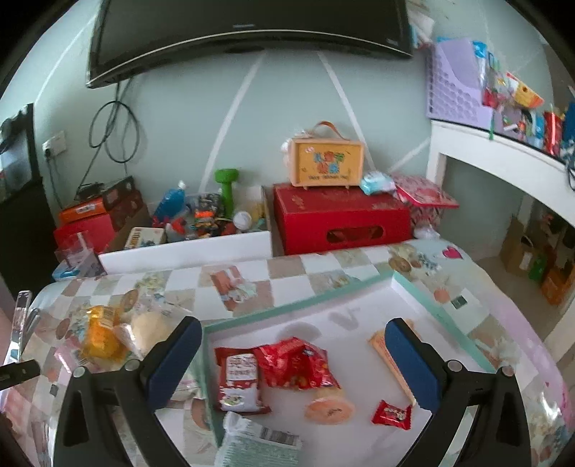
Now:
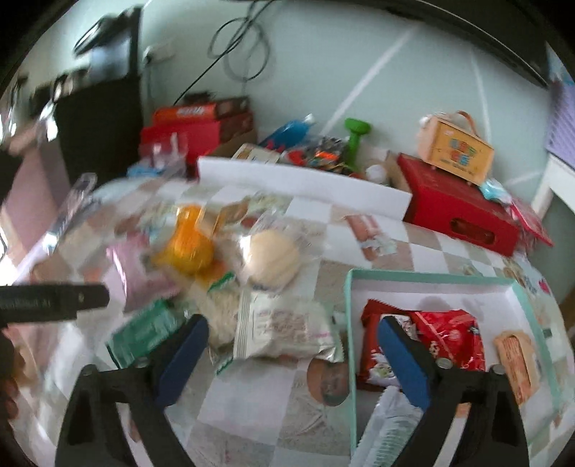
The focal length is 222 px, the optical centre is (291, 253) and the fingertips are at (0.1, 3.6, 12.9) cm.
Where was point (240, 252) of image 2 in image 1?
[129, 335]
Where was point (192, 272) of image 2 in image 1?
[108, 357]
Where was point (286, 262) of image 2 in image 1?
[159, 335]
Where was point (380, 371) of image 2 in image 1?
[228, 400]
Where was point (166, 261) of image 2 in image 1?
[91, 353]
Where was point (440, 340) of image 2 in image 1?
[273, 369]
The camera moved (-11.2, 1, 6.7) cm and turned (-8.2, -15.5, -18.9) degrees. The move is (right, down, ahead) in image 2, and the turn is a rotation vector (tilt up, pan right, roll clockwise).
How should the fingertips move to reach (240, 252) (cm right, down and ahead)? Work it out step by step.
Match in image 1: (129, 335)
Lens distortion: too large to triangulate
Depth ~ 20.6 cm
Right of the camera = (x - centre x) * depth / focal length = (240 - 291) * 20.6 / 222 = -4.7 cm
Down from the camera = (y - centre y) * depth / focal length = (252 - 253) * 20.6 / 222 = -0.1 cm
From the fingertips = (right, down, depth) - fingertips = (-4.7, -0.1, 20.6) - (0.1, 3.6, 12.9) = (-4.8, -3.7, 7.7) cm
Between the fingers? no
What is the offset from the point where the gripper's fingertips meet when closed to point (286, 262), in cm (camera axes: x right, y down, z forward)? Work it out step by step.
Match in image 1: (159, 335)
Lens distortion: too large to triangulate
Depth ~ 20.9 cm
Right of the camera = (x - centre x) * depth / focal length = (286 - 291) * 20.9 / 222 = -0.5 cm
Down from the camera = (y - centre y) * depth / focal length = (262 - 253) * 20.9 / 222 = 0.8 cm
From the fingertips = (right, down, depth) - fingertips = (-0.5, 0.8, 20.9) - (0.1, 3.6, 12.9) = (-0.6, -2.8, 8.0) cm
Between the fingers? no
